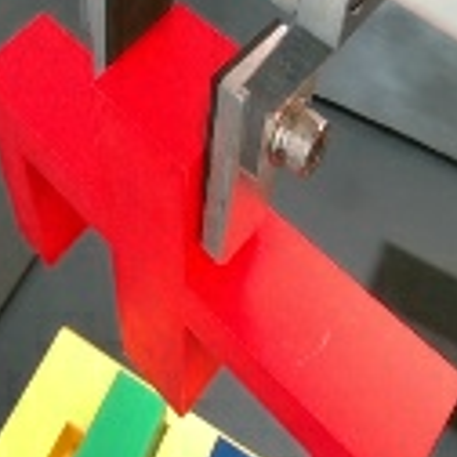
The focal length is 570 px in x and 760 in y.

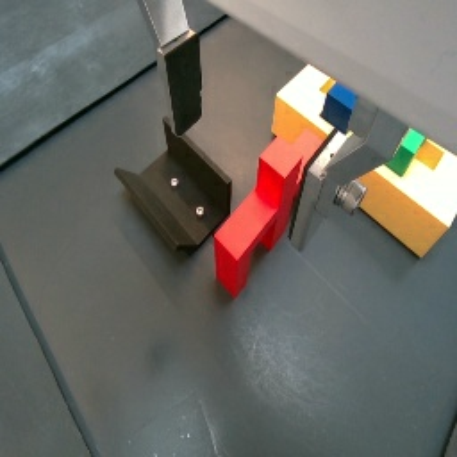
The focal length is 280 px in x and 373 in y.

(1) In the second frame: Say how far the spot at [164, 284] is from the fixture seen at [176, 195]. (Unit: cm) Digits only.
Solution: 9.3
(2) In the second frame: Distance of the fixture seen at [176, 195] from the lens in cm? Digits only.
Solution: 36.3
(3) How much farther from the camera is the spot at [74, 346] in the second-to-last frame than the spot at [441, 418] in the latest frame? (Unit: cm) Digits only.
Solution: 14.3
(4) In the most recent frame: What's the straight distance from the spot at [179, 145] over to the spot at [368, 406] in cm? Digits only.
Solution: 30.2
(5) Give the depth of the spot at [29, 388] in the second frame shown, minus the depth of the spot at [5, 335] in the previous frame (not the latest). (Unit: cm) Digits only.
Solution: -21.0
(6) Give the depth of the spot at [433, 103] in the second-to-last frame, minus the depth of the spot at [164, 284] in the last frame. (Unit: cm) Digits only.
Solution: 31.3
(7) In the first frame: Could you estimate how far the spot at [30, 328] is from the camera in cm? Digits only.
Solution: 46.6
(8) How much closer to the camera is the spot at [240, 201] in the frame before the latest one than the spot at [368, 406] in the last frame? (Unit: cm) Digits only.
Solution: 12.4
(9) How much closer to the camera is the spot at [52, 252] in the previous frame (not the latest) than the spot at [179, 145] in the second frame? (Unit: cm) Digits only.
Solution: 12.3
